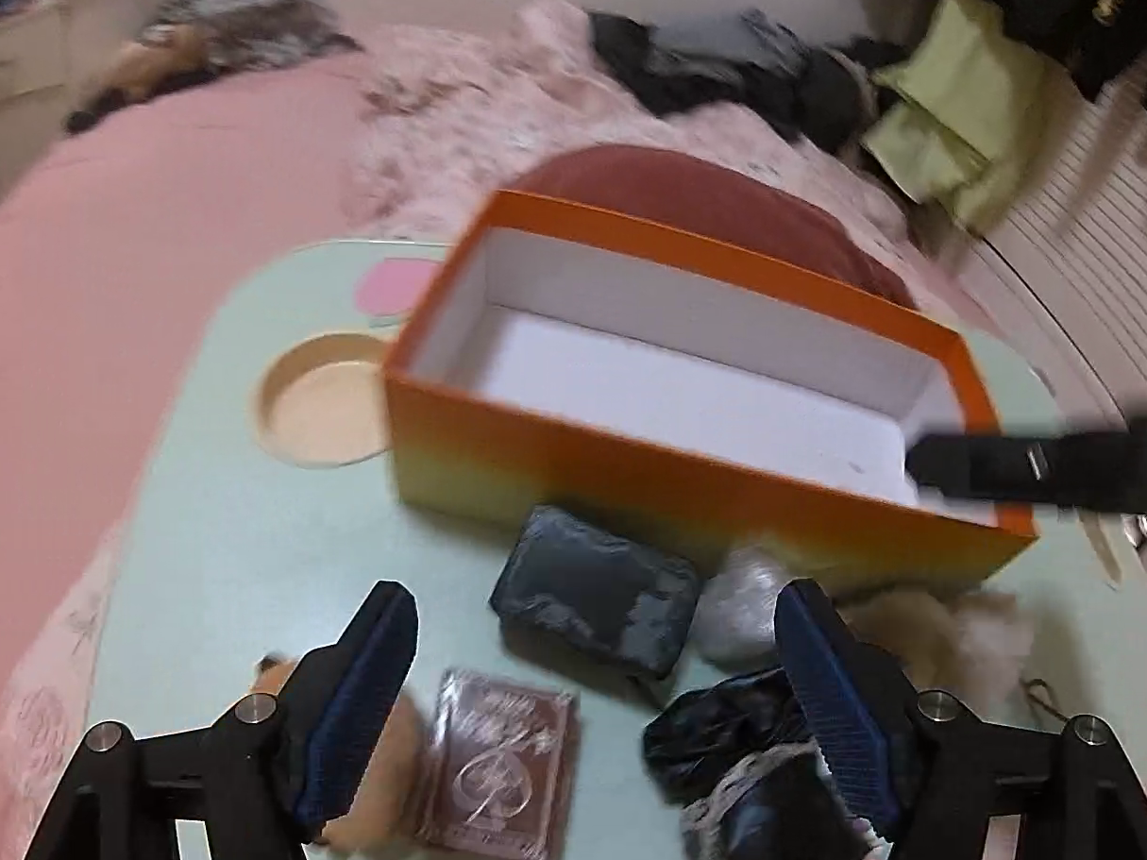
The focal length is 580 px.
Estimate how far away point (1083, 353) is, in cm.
73.6
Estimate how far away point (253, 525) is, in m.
0.188
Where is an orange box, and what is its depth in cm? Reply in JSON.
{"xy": [702, 396], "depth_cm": 27.5}
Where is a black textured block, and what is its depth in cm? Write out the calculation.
Position in the image: (582, 584)
Opposite edges: (511, 556), (688, 629)
Size in the image = √((688 − 511)² + (629 − 556)²) = 191 px
Real size ≈ 5.9 cm
Depth = focal length × real size ÷ size in the image = 580 × 5.9 ÷ 191 = 17.9 cm
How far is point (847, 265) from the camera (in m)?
0.386
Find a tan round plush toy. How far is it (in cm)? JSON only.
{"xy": [378, 810], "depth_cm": 12.1}
